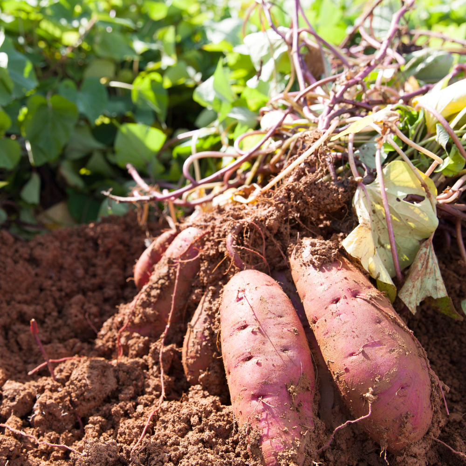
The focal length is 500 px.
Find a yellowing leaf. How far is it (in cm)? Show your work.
Position in the image: (402, 217)
Edge pixels: (370, 275), (411, 171)
Size in pixels = sqrt((411 - 370)**2 + (275 - 171)**2) = 112 px
True size ~ 8.7 cm
Depth = focal length * true size / size in pixels = 500 * 8.7 / 112 = 38.8 cm
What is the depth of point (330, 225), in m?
0.42
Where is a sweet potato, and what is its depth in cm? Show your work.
Position in the image: (366, 348)
Edge pixels: (303, 240), (417, 440)
Size in pixels = sqrt((417 - 303)**2 + (440 - 240)**2) = 230 px
True size ~ 16.3 cm
Depth = focal length * true size / size in pixels = 500 * 16.3 / 230 = 35.4 cm
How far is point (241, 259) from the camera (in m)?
0.41
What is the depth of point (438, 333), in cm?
42.8
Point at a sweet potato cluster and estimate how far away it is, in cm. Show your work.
Position in the image: (286, 340)
Edge pixels: (135, 268), (431, 410)
Size in pixels = sqrt((431 - 135)**2 + (410 - 268)**2) = 328 px
True size ~ 24.0 cm
Depth = focal length * true size / size in pixels = 500 * 24.0 / 328 = 36.6 cm
